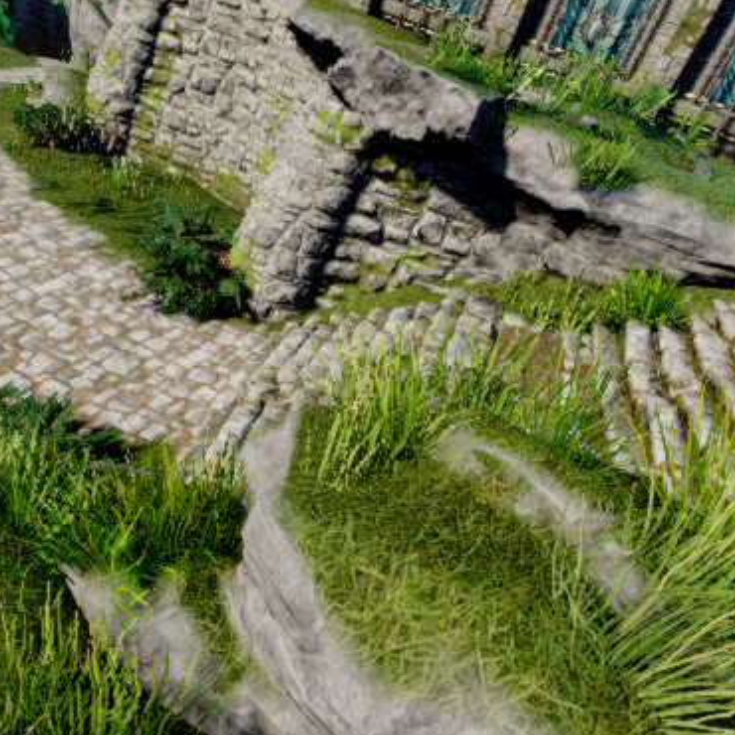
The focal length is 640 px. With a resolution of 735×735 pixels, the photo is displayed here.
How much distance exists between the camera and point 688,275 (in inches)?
380

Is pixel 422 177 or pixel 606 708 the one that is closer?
pixel 606 708

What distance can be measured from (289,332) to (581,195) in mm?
4611

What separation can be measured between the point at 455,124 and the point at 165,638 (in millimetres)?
7864

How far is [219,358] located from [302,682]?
6.92 m

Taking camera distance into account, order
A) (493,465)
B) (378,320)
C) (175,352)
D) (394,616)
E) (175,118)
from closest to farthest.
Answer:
(394,616)
(493,465)
(175,352)
(378,320)
(175,118)

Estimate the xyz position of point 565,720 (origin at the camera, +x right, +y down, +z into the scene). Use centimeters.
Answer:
(74, 135, 242)

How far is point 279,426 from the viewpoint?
14.5 ft

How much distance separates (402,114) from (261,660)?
816 centimetres

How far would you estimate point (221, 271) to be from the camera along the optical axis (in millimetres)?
10666

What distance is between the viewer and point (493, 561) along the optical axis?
298 centimetres

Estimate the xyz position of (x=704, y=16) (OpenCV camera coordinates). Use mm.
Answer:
(5549, -5842, 12352)

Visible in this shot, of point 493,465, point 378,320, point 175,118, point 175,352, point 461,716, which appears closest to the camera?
point 461,716

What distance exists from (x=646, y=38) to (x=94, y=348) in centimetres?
1127

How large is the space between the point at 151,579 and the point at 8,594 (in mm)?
903

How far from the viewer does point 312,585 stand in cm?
280

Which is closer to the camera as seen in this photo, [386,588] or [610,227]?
[386,588]

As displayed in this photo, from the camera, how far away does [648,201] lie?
30.6 ft

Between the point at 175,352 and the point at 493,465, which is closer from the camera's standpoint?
the point at 493,465

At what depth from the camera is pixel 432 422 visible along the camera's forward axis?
4.35 meters

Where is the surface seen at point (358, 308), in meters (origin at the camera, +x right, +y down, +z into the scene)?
(-0.22, -0.93, 10.75)

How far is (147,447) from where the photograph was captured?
280 inches

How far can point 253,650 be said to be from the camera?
10.9ft
